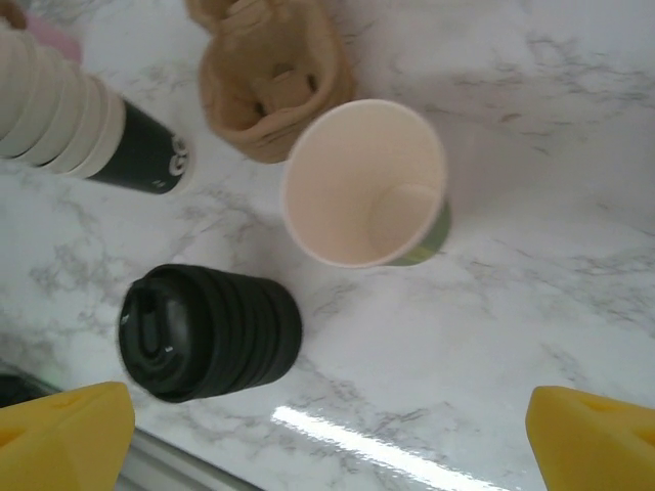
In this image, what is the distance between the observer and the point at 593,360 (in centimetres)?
24.0

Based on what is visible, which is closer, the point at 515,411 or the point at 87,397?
the point at 87,397

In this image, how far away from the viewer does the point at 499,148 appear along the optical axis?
0.28 meters

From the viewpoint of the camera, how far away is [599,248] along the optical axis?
24.8 centimetres

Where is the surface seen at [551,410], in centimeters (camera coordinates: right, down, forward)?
(4.7, 3.4, 8.4)

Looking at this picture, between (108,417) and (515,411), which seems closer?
(108,417)

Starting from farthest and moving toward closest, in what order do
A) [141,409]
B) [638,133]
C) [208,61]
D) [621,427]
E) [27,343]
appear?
1. [27,343]
2. [141,409]
3. [208,61]
4. [638,133]
5. [621,427]

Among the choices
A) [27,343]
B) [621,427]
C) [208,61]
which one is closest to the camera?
[621,427]

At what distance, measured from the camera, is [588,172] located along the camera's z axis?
0.26 metres

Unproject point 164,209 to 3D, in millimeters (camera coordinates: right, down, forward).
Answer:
(-168, -41, 414)

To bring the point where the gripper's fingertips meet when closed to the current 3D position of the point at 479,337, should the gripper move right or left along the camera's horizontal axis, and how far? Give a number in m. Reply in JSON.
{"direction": "right", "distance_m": 0.101}

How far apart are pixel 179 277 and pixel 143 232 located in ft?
0.65

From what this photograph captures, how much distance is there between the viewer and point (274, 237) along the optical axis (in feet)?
1.15

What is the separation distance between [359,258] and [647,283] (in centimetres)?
17.1

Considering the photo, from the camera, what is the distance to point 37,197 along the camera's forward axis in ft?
1.70

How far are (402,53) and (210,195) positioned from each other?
0.705 ft

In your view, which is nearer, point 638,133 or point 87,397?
point 87,397

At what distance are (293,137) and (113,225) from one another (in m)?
0.27

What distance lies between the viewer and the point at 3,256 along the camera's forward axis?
52.9 cm

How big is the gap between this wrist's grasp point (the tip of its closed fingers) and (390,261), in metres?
0.11

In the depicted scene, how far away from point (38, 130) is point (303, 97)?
0.610 ft

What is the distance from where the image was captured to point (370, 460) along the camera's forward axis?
0.29 meters

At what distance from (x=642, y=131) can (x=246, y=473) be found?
1.233ft

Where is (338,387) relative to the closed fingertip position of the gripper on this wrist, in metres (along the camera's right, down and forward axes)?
(0.008, 0.069, 0.213)

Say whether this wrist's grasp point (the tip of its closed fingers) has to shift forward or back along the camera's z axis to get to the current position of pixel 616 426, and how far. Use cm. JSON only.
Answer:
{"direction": "back", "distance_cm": 2.4}

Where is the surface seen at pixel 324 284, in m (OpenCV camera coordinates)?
(-0.002, 0.029, 0.323)

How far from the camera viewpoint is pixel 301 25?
29.3 cm
